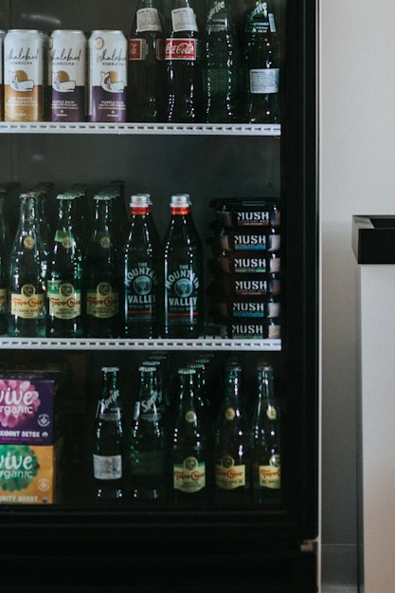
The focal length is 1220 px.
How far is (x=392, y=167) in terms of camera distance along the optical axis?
325 cm

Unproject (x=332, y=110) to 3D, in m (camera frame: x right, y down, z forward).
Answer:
(0.36, -0.50, 3.24)

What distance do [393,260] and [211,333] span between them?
457 mm

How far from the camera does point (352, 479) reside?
3.36 m

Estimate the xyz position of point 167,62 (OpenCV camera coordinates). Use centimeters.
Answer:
(-7, -54, 283)

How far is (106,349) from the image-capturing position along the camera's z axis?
293 centimetres

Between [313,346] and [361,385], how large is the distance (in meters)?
0.26

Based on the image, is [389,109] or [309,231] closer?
[309,231]

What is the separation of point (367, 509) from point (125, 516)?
59 cm

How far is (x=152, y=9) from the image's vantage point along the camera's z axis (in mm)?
2858

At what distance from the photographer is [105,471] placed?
2.91m

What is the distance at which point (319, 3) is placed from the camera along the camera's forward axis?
3.05m

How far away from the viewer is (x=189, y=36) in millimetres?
2798

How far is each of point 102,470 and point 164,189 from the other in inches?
28.1

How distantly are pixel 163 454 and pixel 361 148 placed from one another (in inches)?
38.5

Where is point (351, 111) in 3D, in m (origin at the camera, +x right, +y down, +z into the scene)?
(0.41, -0.49, 3.23)

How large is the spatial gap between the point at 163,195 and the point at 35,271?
393 mm

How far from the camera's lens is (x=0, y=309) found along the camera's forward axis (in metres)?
2.91

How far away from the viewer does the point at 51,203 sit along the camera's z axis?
3.00 m
